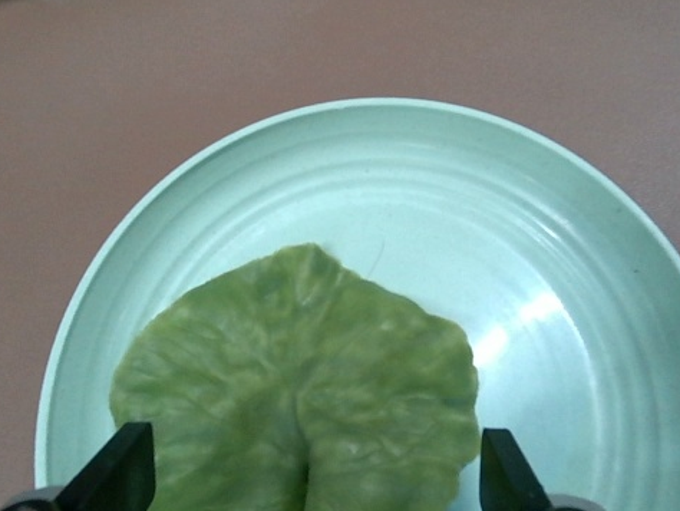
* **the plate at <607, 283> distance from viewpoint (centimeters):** 17.7
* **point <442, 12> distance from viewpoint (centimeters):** 24.5
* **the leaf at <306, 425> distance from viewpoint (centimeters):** 16.5
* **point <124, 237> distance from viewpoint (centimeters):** 18.3
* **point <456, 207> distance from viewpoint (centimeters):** 19.8
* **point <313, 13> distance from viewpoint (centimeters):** 25.0
